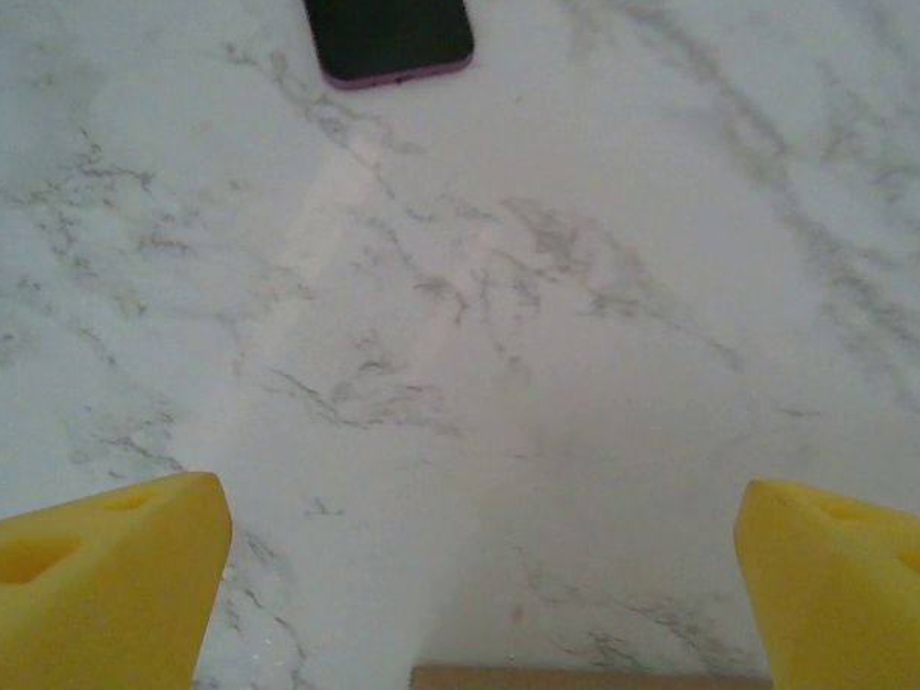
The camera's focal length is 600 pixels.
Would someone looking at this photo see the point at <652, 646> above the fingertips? no
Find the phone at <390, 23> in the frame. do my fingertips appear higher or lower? lower
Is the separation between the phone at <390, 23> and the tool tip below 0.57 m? yes
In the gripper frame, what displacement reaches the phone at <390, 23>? 0.044 m left, 0.059 m up, 0.228 m forward
